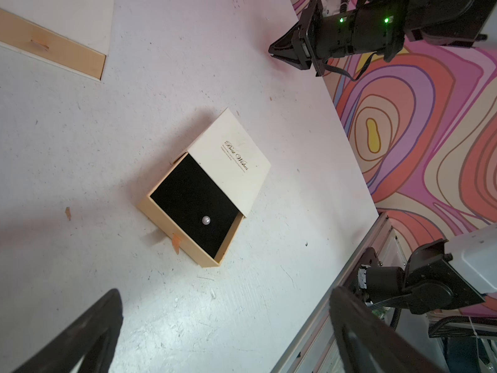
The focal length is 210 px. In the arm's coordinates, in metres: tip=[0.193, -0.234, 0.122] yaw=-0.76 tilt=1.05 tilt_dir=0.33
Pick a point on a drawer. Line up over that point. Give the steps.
Drawer: at (159, 219)
Where the gripper would land: (141, 292)
Error right in the image ≈ 0.001 m
Error up in the image ≈ 0.055 m
Image right, in the arm's axes = (cos(yaw), sin(yaw)) = (cos(-0.76), sin(-0.76)) = (0.725, -0.689)
Image up, in the arm's axes = (-sin(yaw), cos(yaw)) = (0.689, 0.725)
Move = error right × image right + error up × image up = 0.001 × (0.725, -0.689) + 0.055 × (0.689, 0.725) = (0.039, 0.039) m
Target = tip + move = (0.193, -0.234) + (0.039, 0.039) = (0.232, -0.195) m
Length of the move = √(0.039² + 0.039²) = 0.055 m
Lined up before the move (within 0.02 m)? 0.055 ≥ 0.02, so no
